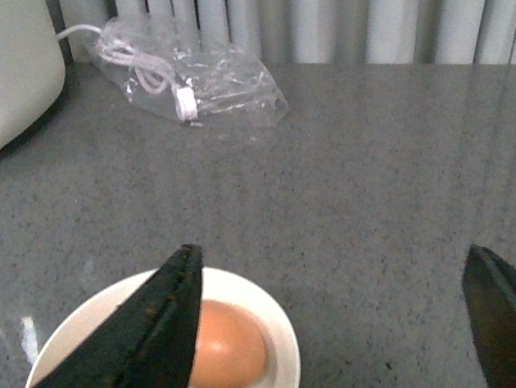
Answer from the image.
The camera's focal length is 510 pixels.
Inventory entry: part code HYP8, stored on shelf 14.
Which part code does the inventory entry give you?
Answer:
HYP8
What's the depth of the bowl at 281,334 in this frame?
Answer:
24.0 centimetres
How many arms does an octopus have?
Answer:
Eight arms
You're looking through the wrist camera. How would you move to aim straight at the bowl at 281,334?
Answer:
Left 1.0 centimetres, down 12.7 centimetres
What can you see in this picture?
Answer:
A brown egg sits in a pale round dish on a grey counter, with a white cord in a clear plastic bag near the back and dark gripper fingers in the foreground.
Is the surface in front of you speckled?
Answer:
Yes, the grey surface has small light specks all over it.
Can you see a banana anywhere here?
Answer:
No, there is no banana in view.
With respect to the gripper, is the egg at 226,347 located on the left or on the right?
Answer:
Left
